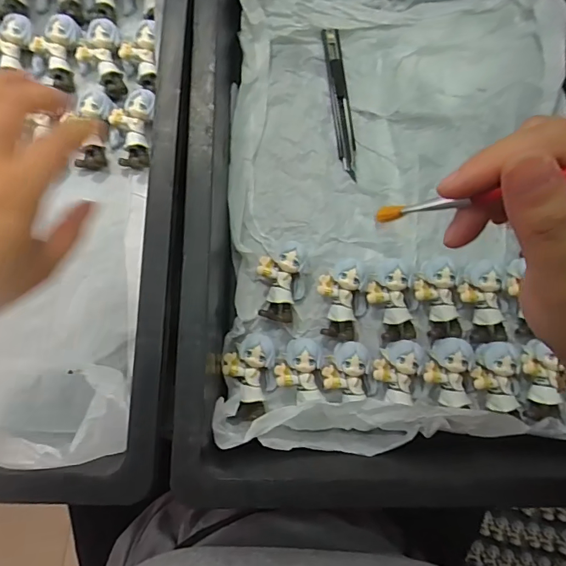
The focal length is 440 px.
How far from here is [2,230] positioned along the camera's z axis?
0.20 meters

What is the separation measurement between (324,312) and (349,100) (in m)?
0.18

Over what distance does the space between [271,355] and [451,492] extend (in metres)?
0.14

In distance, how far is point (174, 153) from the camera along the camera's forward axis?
0.924 feet

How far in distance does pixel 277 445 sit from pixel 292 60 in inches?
12.50

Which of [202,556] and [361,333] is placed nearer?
[202,556]

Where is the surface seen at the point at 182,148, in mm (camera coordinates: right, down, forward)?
(-65, -86, 282)

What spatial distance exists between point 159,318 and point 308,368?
4.60 inches

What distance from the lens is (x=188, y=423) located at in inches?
9.99

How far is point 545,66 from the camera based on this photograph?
0.33 metres

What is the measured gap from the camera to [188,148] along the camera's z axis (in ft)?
0.92

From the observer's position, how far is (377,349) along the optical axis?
0.34m

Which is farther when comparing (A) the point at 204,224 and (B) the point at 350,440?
(B) the point at 350,440

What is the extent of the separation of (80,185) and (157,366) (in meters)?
0.19

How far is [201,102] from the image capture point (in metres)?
0.29

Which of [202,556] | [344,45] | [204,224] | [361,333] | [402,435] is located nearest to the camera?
[202,556]

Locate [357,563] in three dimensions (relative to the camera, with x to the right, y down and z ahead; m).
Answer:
(0.041, 0.153, 0.239)

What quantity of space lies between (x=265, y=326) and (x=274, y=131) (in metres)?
0.16

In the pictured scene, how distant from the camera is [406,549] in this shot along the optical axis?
409 millimetres

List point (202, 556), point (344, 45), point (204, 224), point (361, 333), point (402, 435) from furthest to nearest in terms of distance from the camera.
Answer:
point (344, 45), point (361, 333), point (402, 435), point (204, 224), point (202, 556)

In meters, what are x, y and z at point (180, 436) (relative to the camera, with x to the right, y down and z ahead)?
(-0.059, 0.089, 0.252)

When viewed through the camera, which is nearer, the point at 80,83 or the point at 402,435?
the point at 402,435

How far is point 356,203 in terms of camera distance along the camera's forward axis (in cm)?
36.7
